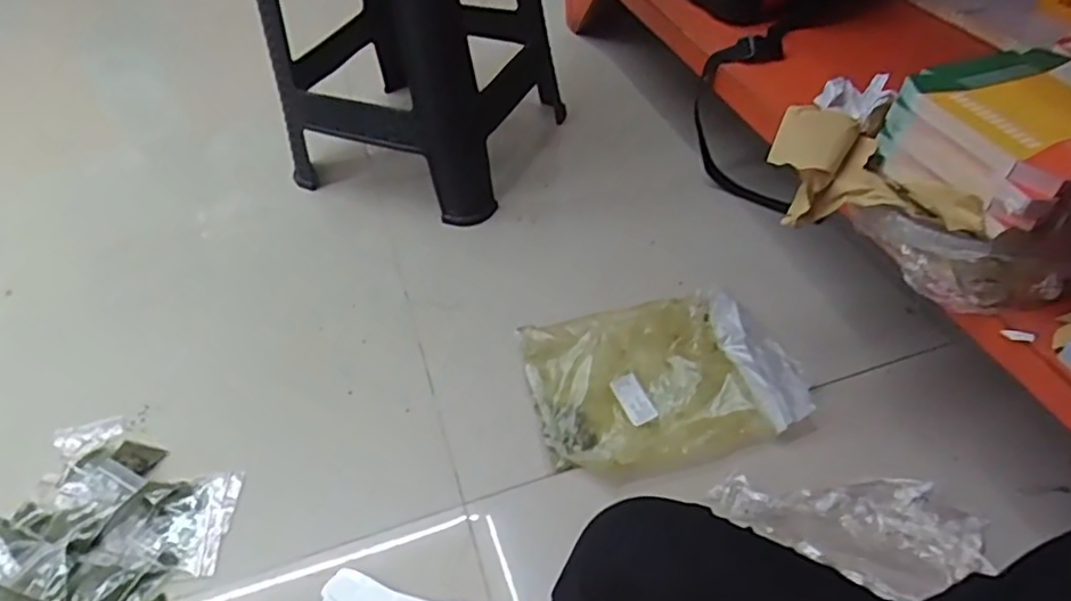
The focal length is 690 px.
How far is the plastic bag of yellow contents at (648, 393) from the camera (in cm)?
78.3
